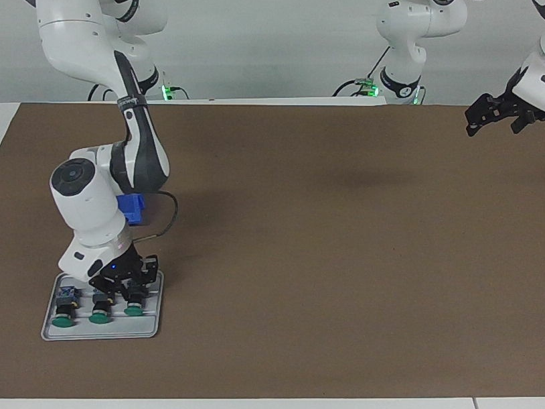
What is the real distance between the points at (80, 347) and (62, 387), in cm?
7.6
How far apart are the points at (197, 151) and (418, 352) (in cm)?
72.5
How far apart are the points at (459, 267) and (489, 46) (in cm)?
133.6
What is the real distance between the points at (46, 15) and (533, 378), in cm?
112.1
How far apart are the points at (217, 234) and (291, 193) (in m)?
0.218
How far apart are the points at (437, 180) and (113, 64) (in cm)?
83.0
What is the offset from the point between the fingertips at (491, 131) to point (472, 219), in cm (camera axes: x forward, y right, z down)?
22.9, 7.8, 18.8
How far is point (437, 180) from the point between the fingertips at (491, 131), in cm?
30.9
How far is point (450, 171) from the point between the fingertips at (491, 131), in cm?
32.8
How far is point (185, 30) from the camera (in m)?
1.725
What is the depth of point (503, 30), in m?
1.776
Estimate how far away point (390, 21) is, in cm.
111.3
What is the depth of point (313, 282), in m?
0.924
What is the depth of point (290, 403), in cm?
77.8
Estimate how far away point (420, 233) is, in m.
0.995
